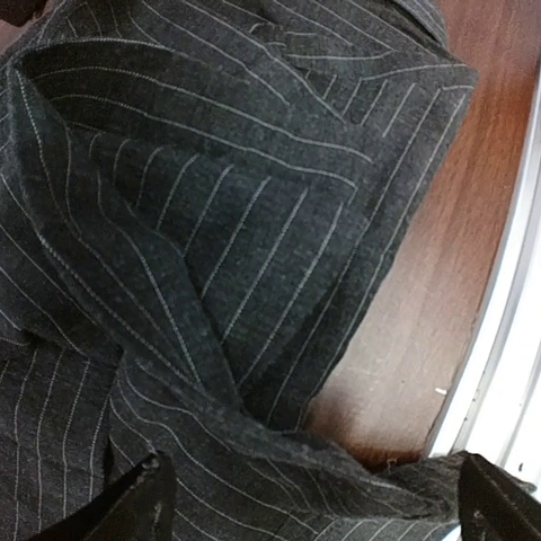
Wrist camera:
Quick one: fingertip distance to the cloth located at (186,183)?
approximately 10.9 cm
